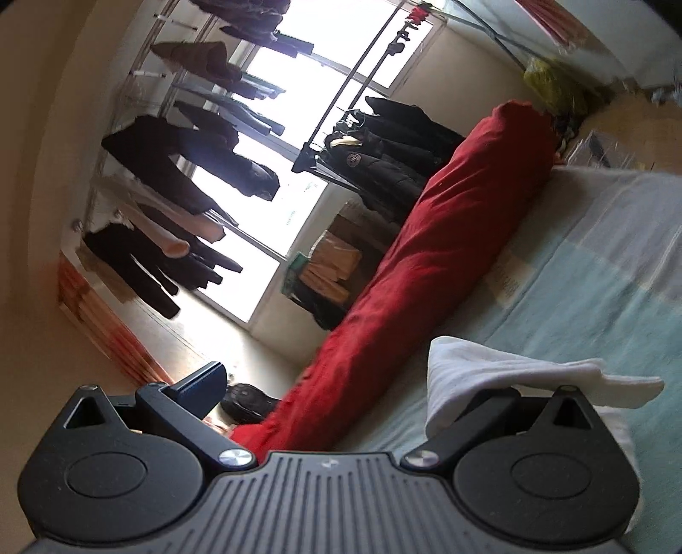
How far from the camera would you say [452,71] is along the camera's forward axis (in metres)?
1.713

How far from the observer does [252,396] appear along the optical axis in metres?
2.145

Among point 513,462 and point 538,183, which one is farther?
point 538,183

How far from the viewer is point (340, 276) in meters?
1.835

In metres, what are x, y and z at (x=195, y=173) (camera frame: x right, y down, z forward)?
(-1.119, -1.003, 2.368)

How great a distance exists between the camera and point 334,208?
2.301 metres

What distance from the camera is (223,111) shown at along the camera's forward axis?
1.782 m

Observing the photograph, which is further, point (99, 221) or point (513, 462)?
point (99, 221)

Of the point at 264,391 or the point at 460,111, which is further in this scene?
the point at 264,391

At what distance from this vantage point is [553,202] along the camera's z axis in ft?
1.382

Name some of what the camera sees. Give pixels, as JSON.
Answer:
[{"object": "white sleeve", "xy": [512, 375]}]

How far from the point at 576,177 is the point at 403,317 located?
0.426 meters

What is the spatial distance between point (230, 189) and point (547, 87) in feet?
7.874

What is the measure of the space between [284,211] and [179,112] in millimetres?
1158

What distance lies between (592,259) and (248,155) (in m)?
2.391

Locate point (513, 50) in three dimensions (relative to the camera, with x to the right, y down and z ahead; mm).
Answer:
(1158, -1521, 1289)

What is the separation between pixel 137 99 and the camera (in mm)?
1511

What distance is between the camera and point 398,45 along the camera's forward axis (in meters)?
1.603
